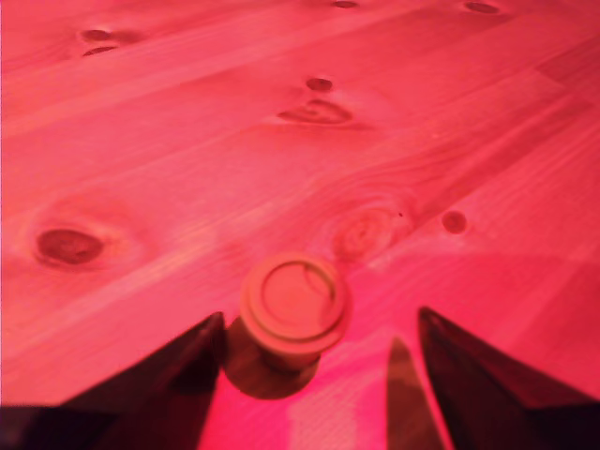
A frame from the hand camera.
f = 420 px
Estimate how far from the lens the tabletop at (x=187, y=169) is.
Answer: ~18.2 cm
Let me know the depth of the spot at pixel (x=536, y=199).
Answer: ~19.4 cm
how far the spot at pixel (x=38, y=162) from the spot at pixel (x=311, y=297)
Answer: ~13.6 cm
